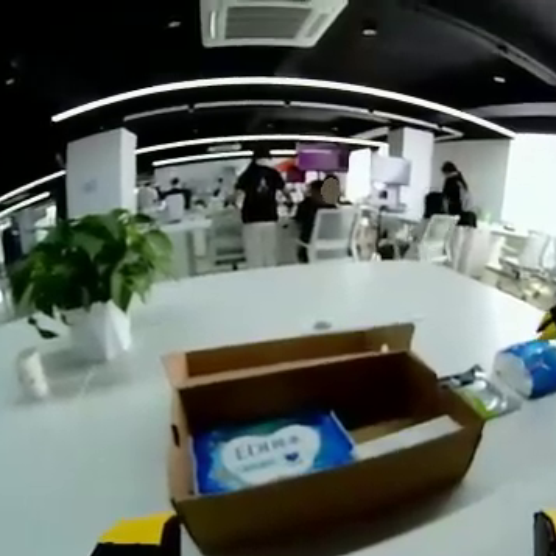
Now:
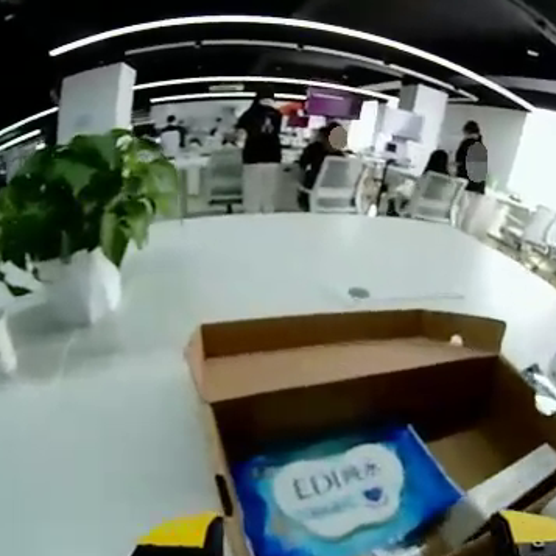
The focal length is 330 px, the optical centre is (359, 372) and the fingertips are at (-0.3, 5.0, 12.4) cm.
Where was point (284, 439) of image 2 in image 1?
[236, 422]
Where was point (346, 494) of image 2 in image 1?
[271, 456]
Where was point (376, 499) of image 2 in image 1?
[293, 459]
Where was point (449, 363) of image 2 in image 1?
[361, 359]
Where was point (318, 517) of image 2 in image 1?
[248, 471]
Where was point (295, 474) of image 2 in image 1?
[238, 444]
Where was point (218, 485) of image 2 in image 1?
[175, 438]
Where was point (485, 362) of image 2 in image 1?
[395, 357]
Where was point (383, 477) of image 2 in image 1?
[302, 445]
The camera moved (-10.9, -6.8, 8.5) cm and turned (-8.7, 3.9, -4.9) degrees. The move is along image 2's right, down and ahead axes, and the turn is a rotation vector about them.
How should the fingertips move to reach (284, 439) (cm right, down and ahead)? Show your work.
In image 1: (236, 422)
Lens distortion: small
Corrected for the turn = (236, 422) rotated by (8.7, -3.9, 4.9) degrees = (209, 360)
Parallax in y = 360 - 439 = -79 px
Pixels from centre = 360 - 372 = -12 px
Depth = (focal length · move down - pixels from centre · move ahead) / parallax = (330 · (-6.8) - (-12) · 8.5) / (-79) = (-2244 - (-102)) / (-79) = -2142 / (-79) = 27.1 cm
Right of the camera ≈ -6.4 cm
Down from the camera ≈ 5.7 cm
Offset = (right, down, depth) - fingertips = (-6.4, 5.7, 27.1) - (-0.3, 5.0, 12.4) = (-6.1, 0.7, 14.7) cm
Between the fingers? no
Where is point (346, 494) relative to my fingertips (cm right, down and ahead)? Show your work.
In image 1: (271, 456)
Lens distortion: small
Corrected for the turn = (271, 456) rotated by (8.7, -3.9, 4.9) degrees = (244, 397)
Parallax in x = 244 - 346 = -102 px
Pixels from centre = 244 - 359 = -115 px
Depth = (focal length · move right - pixels from centre · move ahead) / parallax = (330 · (-10.9) - (-115) · 8.5) / (-102) = (-3597 - (-977.5)) / (-102) = -2619.5 / (-102) = 25.7 cm
Right of the camera ≈ -1.1 cm
Down from the camera ≈ 10.0 cm
Offset = (right, down, depth) - fingertips = (-1.1, 10.0, 25.7) - (-0.3, 5.0, 12.4) = (-0.8, 5.0, 13.3) cm
Between the fingers? no
